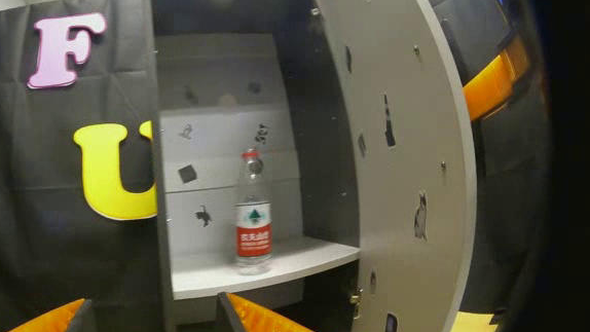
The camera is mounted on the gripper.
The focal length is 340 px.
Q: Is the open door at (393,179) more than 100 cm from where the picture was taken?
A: no
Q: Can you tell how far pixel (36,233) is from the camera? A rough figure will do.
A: 70 cm
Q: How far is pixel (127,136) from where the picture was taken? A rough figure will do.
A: 88 cm
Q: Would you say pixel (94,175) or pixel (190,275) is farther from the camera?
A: pixel (94,175)
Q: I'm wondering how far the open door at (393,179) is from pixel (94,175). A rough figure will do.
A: 78 cm
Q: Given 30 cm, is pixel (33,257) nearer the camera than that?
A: no
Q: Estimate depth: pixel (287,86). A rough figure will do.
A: 87 cm
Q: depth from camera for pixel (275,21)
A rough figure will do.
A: 77 cm
